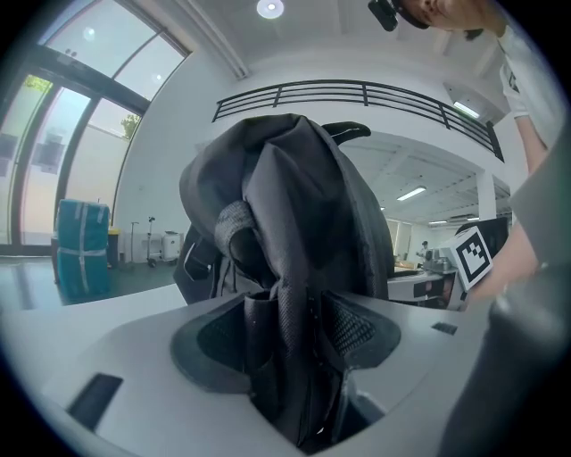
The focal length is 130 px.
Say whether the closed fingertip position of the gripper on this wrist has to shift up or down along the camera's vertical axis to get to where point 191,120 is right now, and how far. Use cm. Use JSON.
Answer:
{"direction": "up", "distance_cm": 215.7}

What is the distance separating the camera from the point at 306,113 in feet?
5.122

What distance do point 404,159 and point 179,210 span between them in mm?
4329

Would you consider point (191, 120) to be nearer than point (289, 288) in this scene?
No

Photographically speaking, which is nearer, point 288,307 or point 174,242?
point 288,307

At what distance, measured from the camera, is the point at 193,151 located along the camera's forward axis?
2.165 metres

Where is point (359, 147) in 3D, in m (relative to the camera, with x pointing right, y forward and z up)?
(1.298, 1.982, 1.410)

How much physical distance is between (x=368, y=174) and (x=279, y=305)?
3.483m

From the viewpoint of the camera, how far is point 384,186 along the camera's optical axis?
296.2 cm

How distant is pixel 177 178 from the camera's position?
6.595 feet

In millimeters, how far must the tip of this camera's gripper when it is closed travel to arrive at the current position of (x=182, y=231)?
3069

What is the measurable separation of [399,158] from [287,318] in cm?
302.1

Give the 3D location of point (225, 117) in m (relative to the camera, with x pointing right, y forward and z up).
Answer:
(-1.237, 2.149, 2.259)

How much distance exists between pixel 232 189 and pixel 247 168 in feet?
0.080

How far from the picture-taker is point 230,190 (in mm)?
117

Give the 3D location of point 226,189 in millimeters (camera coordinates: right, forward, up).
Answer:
(-55, 116, 36)

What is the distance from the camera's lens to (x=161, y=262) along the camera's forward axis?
172.0cm

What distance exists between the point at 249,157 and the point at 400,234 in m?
6.002

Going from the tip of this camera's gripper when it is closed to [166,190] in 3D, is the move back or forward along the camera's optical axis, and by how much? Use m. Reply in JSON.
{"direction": "forward", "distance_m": 1.757}

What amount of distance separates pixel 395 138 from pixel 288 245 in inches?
87.18

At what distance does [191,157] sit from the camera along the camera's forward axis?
2.170m

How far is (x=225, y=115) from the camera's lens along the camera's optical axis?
2.157 m

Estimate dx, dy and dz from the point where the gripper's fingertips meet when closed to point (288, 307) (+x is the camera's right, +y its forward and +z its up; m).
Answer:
(-0.006, -0.027, 0.000)

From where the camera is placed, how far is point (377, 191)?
3.356 m
